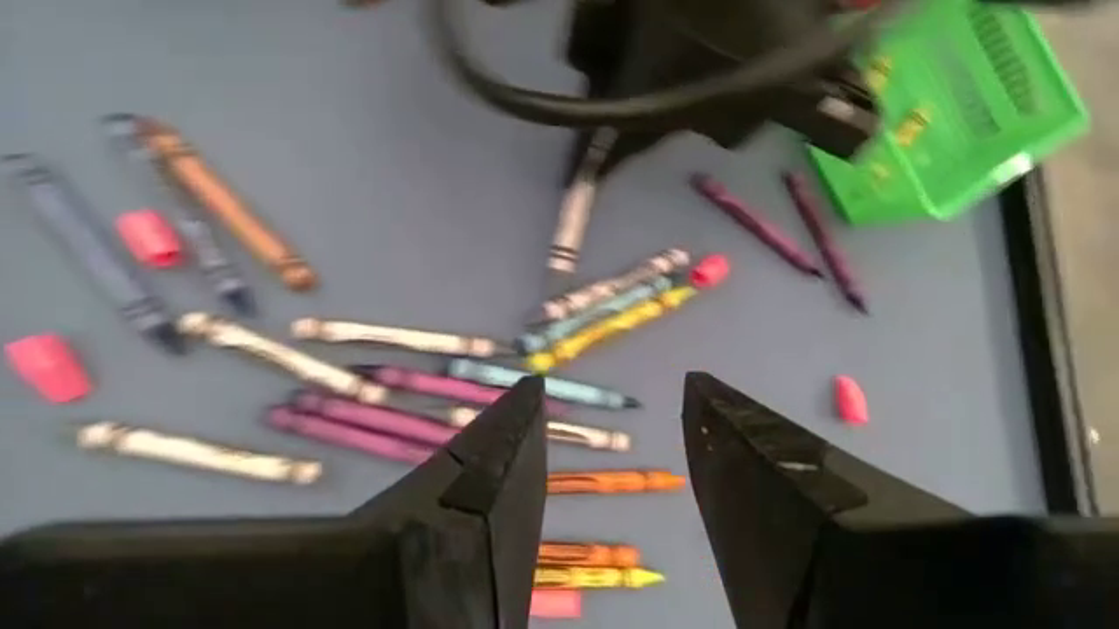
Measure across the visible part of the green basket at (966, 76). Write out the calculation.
Physical size ≈ 15.3 cm
Opposite edges: (826, 181), (1044, 42)
Size in the image = √((1044 - 826)² + (181 - 42)²) = 259 px
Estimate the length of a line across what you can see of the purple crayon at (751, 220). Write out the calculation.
Physical size ≈ 9.2 cm
Opposite edges: (693, 175), (822, 276)
Size in the image = √((822 - 693)² + (276 - 175)²) = 164 px
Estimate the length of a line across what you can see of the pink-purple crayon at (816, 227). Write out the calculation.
Physical size ≈ 8.8 cm
Opposite edges: (789, 173), (860, 311)
Size in the image = √((860 - 789)² + (311 - 173)²) = 155 px
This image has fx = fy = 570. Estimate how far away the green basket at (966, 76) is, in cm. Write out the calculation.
Distance = focal length · physical size / size in the image = 570 · 15.3 / 259 = 33.7 cm
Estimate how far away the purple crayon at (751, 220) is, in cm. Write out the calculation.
Distance = focal length · physical size / size in the image = 570 · 9.2 / 164 = 32.0 cm
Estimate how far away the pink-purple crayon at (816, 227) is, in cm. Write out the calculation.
Distance = focal length · physical size / size in the image = 570 · 8.8 / 155 = 32.4 cm
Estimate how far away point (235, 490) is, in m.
0.21
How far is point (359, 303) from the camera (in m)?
0.24
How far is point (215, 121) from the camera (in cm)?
23.3
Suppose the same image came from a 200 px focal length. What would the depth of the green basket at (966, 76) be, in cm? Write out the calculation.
Distance = focal length · physical size / size in the image = 200 · 15.3 / 259 = 11.8 cm
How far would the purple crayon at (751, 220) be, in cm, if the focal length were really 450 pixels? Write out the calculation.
Distance = focal length · physical size / size in the image = 450 · 9.2 / 164 = 25.2 cm
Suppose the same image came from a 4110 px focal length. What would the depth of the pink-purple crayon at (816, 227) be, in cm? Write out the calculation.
Distance = focal length · physical size / size in the image = 4110 · 8.8 / 155 = 233.3 cm
